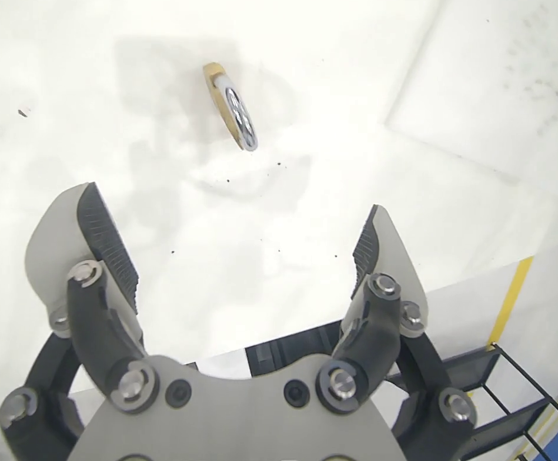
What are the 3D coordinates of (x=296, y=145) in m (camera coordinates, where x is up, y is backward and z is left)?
(0.058, -0.192, -0.012)

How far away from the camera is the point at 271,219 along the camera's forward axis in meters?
0.221

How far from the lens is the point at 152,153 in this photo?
0.545 ft

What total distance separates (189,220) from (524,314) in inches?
98.83

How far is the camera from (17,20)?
0.109 metres

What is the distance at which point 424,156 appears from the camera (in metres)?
0.229

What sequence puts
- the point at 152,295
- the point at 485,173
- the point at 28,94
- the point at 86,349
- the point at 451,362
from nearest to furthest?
the point at 86,349 < the point at 28,94 < the point at 152,295 < the point at 485,173 < the point at 451,362

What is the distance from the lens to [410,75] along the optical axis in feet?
0.611

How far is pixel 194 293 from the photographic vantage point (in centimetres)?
24.1

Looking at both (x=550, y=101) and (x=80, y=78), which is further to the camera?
(x=550, y=101)

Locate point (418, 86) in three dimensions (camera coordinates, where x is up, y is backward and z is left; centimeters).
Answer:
(9.8, -19.1, -9.6)

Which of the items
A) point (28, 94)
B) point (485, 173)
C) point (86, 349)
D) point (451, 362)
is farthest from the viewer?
point (451, 362)

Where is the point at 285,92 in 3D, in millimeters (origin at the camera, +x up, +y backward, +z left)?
(86, -170, -5)

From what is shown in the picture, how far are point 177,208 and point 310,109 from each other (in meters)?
0.113

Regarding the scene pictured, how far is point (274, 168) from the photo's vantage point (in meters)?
0.197

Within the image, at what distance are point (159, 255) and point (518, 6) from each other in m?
0.309

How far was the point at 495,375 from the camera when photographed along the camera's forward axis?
225.0 cm

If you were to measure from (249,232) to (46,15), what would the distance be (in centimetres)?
18.0

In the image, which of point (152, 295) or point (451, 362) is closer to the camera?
point (152, 295)

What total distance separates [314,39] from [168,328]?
256mm

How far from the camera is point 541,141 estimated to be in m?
0.255

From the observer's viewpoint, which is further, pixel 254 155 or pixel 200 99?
pixel 254 155

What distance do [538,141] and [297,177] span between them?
0.223m
